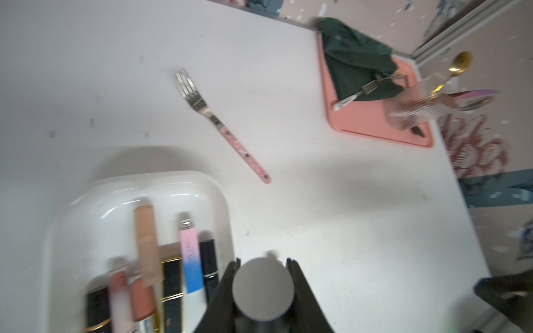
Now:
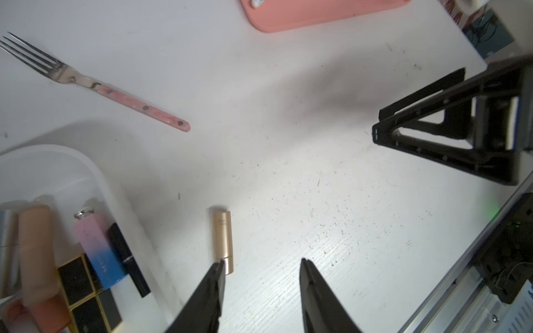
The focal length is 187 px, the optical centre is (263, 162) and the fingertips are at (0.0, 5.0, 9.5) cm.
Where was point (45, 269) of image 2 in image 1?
[156, 261]
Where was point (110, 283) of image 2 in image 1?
[191, 290]
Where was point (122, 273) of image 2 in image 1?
[201, 285]
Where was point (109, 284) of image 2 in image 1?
[190, 290]
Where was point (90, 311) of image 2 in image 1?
[174, 308]
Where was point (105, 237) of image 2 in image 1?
[198, 249]
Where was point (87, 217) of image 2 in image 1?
[192, 228]
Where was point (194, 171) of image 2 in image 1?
[263, 217]
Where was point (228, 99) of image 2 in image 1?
[299, 169]
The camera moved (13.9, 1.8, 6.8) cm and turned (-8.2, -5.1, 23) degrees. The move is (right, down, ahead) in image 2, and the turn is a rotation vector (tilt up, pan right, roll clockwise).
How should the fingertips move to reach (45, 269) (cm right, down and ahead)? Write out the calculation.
Same point in image 1: (156, 261)
Lens distortion: small
With the camera's turn undone = (156, 261) rotated by (8.2, 5.1, -23) degrees = (220, 253)
Parallax in x = 220 - 45 = 175 px
Pixels from centre = 220 - 263 = -43 px
Depth = (focal length * move right - pixels from centre * move ahead) / parallax = (187 * 13.9 - (-43) * 6.8) / 175 = (2599.3 - (-292.4)) / 175 = 2891.7 / 175 = 16.5 cm
Right of the camera ~ -19.2 cm
Down from the camera ~ 8.9 cm
From the fingertips = (right, down, depth) - fingertips = (-19.2, 8.9, 16.5) - (0.0, 5.0, 9.5) = (-19.2, 3.9, 7.0) cm
Is that point where the fingertips would close? no
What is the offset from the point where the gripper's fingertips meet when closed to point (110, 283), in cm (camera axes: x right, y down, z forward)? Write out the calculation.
Same point in image 1: (191, 290)
Lens distortion: small
With the camera's turn undone = (191, 290) rotated by (8.2, 5.1, -23) degrees = (259, 265)
Parallax in x = 259 - 110 = 149 px
Pixels from centre = 259 - 263 = -4 px
Depth = (focal length * move right - pixels from centre * move ahead) / parallax = (187 * 13.9 - (-4) * 6.8) / 149 = (2599.3 - (-27.2)) / 149 = 2626.5 / 149 = 17.6 cm
Right of the camera ~ -14.4 cm
Down from the camera ~ 10.7 cm
From the fingertips = (right, down, depth) - fingertips = (-14.4, 10.7, 17.6) - (0.0, 5.0, 9.5) = (-14.4, 5.7, 8.1) cm
Is that point where the fingertips would close? no
